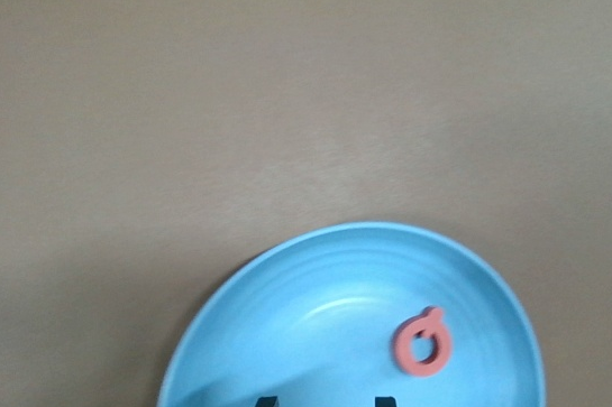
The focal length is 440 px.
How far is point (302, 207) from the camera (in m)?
0.229
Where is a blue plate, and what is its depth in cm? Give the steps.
Position in the image: (299, 327)
Opposite edges: (177, 347), (537, 347)
Size in the image = 537 − 177 = 360 px
Real size ≈ 18.2 cm
Distance = focal length × real size ÷ size in the image = 440 × 18.2 ÷ 360 = 22.2 cm
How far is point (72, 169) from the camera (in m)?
0.201
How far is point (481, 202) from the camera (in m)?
0.255
